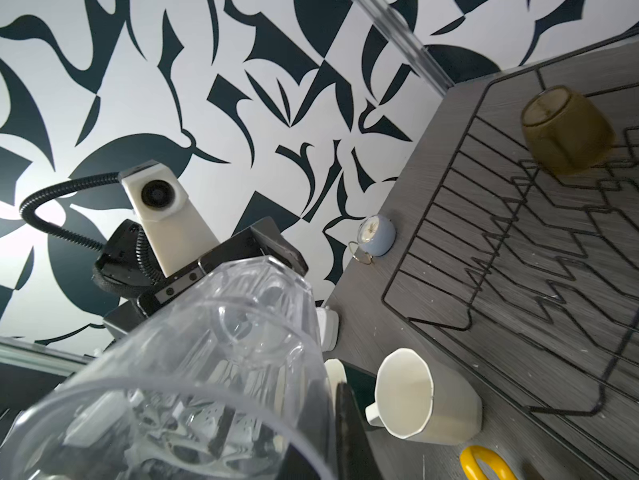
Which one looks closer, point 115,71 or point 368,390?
point 368,390

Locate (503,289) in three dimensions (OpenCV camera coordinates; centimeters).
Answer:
(24.8, 6.2, 35.2)

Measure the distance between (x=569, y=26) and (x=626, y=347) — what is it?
0.46 metres

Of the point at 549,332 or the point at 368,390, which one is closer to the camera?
the point at 549,332

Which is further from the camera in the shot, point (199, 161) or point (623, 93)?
point (199, 161)

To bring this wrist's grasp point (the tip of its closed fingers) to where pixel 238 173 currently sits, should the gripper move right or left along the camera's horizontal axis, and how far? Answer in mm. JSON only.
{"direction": "left", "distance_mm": 196}

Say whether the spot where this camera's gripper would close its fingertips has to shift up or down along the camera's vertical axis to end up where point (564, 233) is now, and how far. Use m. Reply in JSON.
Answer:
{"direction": "up", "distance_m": 0.058}

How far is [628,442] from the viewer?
217 millimetres

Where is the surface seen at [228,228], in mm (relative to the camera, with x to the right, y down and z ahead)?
(-228, -26, 681)

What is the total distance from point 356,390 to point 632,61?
1.790 ft

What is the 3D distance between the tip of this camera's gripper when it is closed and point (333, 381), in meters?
0.36

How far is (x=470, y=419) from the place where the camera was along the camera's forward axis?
0.29 m

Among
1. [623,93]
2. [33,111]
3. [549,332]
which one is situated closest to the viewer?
[549,332]

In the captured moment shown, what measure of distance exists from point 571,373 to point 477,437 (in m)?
0.12

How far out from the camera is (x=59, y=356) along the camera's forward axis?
651 millimetres

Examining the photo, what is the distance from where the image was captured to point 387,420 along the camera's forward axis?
0.989ft

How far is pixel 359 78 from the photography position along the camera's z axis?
66.1 cm

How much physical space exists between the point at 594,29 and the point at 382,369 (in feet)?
1.86

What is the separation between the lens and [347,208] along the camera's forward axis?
2.480 feet

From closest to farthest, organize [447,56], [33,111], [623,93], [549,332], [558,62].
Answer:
[549,332]
[623,93]
[558,62]
[33,111]
[447,56]

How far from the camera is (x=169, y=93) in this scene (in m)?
0.57

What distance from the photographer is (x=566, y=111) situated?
28.2 centimetres

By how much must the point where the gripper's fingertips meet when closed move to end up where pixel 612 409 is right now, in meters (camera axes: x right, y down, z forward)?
(0.262, 0.091, 0.138)

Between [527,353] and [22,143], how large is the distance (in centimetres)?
88.8

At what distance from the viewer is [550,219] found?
33.7 cm

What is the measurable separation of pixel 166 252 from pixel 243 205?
1.530 ft

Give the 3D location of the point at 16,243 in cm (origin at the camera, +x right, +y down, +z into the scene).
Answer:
(-62.3, 0.5, 57.0)
